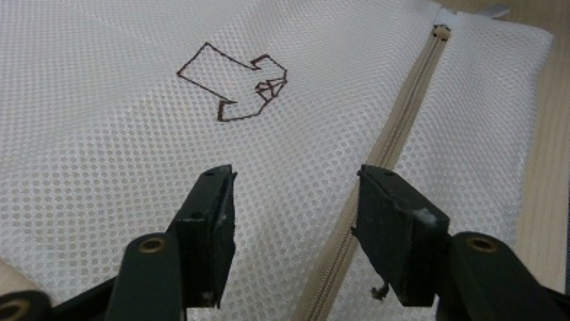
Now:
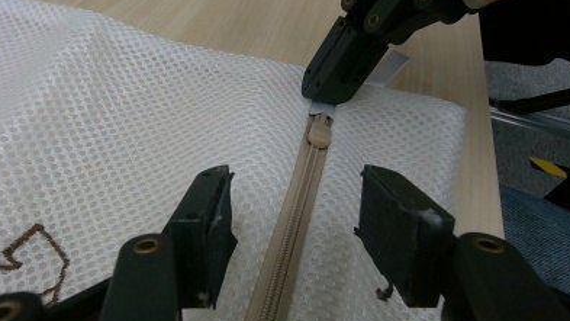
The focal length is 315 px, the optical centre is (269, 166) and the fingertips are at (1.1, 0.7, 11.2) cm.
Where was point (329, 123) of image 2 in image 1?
[447, 39]
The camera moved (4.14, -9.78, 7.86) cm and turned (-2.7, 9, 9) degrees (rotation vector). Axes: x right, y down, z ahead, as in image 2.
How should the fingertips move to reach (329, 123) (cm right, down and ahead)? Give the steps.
Match in image 1: (447, 39)
Lens distortion: small
Corrected for the turn = (447, 39) rotated by (2.7, -9, -9) degrees = (368, 9)
Shift in y = 9 - 123 = -114 px
Pixels from centre = 9 - 166 = -157 px
Depth = (focal length × move down - pixels from centre × move ahead) / shift = (315 × (-9.78) - (-157) × 7.86) / (-114) = (-3080.7 - (-1234.02)) / (-114) = -1846.68 / (-114) = 16.2 cm
Right of the camera = (x - centre x) × depth / focal length = (329 - 269) × 16.2 / 315 = 3.1 cm
Down from the camera = (y - centre y) × depth / focal length = (123 - 166) × 16.2 / 315 = -2.2 cm
From the fingertips = (right, down, depth) - fingertips = (3.1, -2.2, 16.2) - (1.1, 0.7, 11.2) = (2.0, -2.9, 5.0) cm
Between the fingers? no
